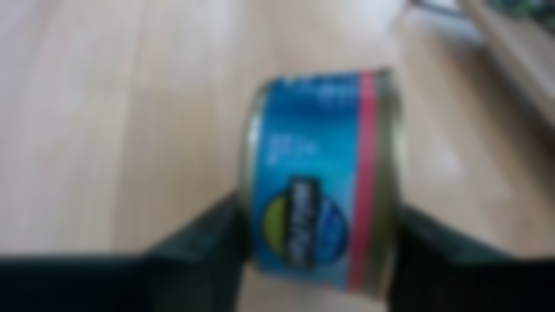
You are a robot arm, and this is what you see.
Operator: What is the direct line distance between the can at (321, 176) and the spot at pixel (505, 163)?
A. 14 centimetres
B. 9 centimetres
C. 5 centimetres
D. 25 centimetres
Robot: D
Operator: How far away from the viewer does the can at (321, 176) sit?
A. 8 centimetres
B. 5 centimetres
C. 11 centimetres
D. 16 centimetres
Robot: A
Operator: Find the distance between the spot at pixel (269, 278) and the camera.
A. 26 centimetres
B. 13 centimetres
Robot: B
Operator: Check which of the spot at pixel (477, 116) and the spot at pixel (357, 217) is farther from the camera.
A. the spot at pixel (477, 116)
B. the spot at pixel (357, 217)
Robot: A
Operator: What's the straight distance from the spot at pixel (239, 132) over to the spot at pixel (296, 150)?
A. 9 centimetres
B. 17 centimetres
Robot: A
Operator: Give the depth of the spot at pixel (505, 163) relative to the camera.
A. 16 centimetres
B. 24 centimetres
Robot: B
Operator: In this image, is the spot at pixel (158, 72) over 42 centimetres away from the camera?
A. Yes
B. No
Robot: B
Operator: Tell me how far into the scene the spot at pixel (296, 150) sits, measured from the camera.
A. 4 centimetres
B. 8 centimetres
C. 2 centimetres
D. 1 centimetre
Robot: B
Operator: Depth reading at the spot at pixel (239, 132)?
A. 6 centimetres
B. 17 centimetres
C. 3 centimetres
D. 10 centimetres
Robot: B
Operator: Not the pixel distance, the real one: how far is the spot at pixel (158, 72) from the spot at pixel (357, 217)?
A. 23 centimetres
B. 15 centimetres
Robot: B
